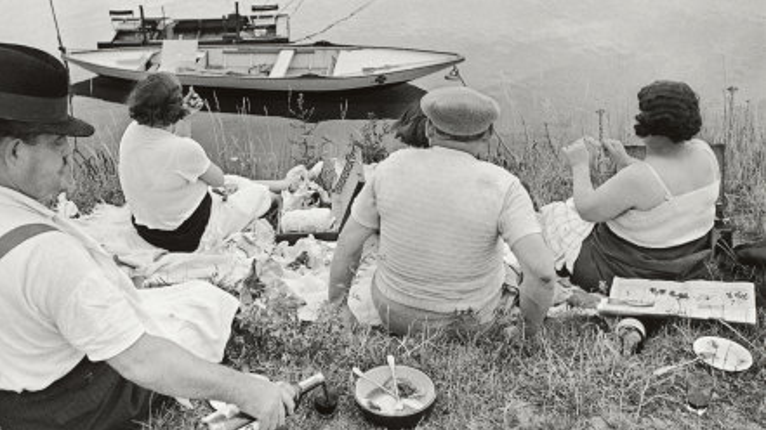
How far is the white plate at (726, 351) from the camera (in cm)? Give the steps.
Edges: (692, 344), (752, 364)
Real size ≈ 26.6 cm
Apparent size = √((752 − 692)² + (364 − 344)²) = 63 px
Focal length ≈ 740 px
Depth = focal length × real size ÷ apparent size = 740 × 26.6 ÷ 63 = 312.4 cm
